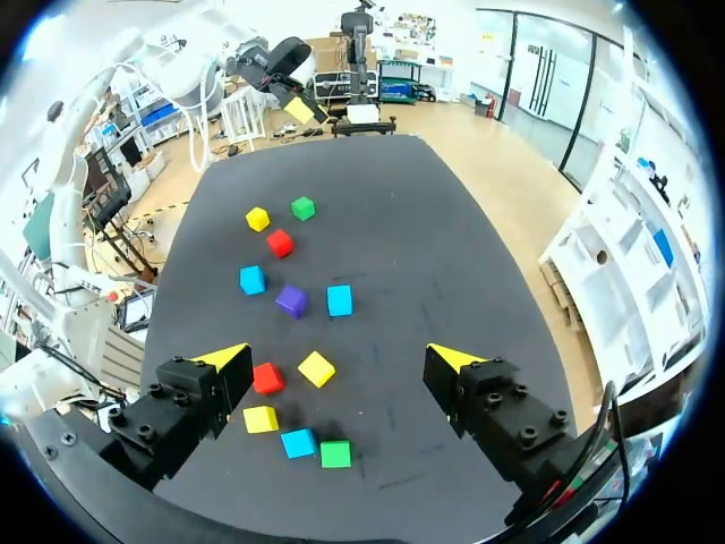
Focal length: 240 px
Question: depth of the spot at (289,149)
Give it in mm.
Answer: Approx. 631 millimetres

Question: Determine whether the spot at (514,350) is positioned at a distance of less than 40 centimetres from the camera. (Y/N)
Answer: Y

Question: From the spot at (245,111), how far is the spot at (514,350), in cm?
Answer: Approx. 326.1 centimetres

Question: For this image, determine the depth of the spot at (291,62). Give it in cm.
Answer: Approx. 27.5 centimetres

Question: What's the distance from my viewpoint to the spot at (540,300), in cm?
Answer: Approx. 112.7 centimetres

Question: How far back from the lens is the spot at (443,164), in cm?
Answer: Approx. 56.5 centimetres

